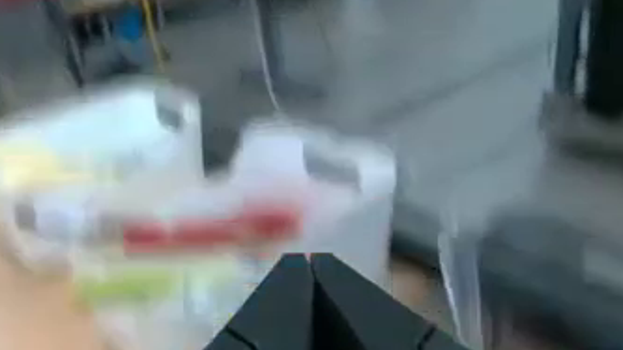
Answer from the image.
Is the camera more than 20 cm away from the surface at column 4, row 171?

Yes.

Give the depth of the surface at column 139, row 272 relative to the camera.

29.1 cm.

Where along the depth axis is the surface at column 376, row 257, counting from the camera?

41.0 cm.

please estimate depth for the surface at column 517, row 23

441.8 cm.

